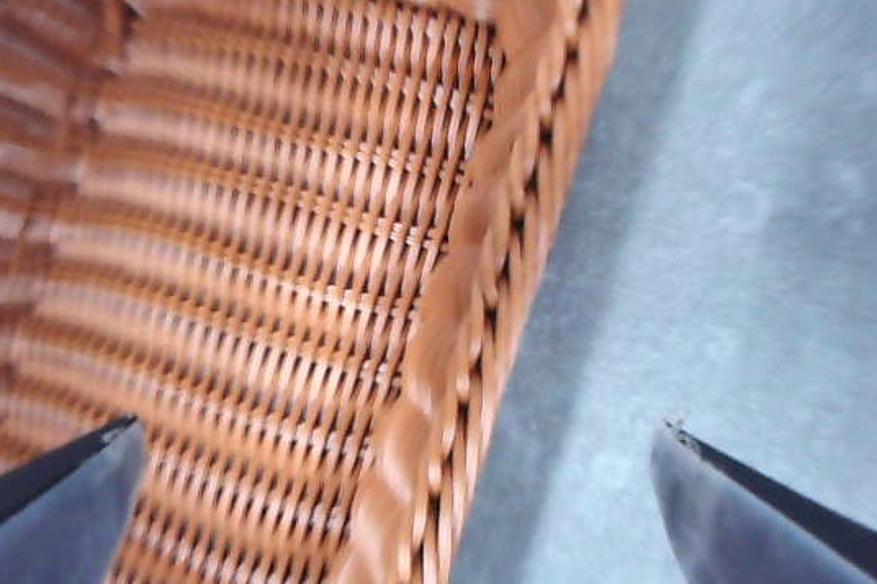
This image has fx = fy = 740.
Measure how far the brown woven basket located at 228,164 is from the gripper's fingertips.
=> 13.2 cm
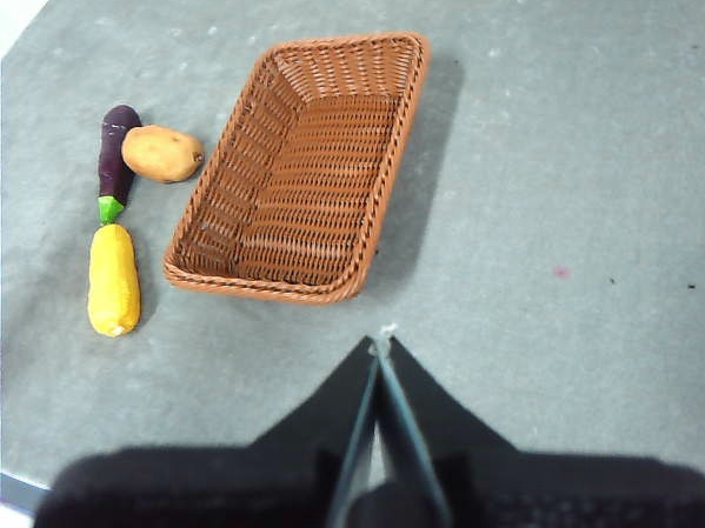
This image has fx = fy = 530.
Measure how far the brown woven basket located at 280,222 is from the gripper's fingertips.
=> 38.7 cm
